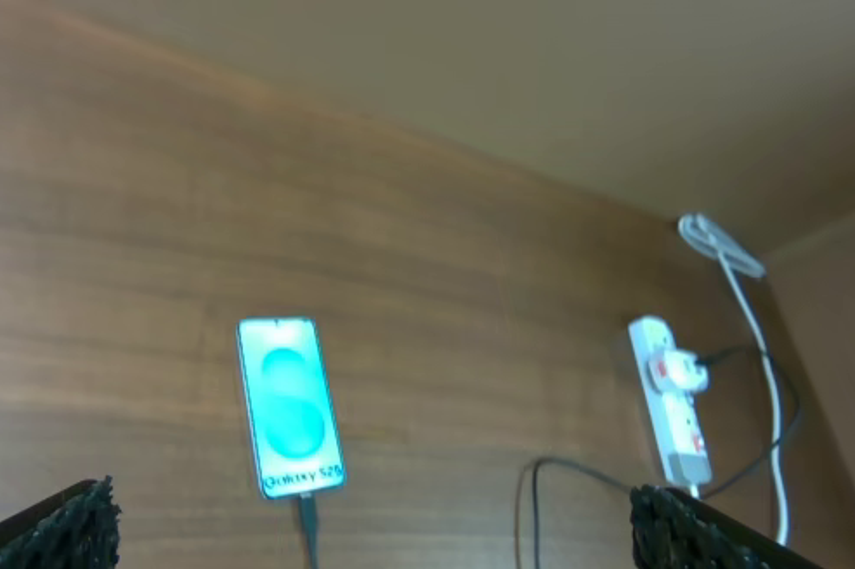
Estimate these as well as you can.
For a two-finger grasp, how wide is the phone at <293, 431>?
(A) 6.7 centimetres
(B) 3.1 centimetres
A
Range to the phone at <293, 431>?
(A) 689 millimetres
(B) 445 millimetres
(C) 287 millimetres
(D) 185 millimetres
B
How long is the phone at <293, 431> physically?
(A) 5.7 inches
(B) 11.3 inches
A
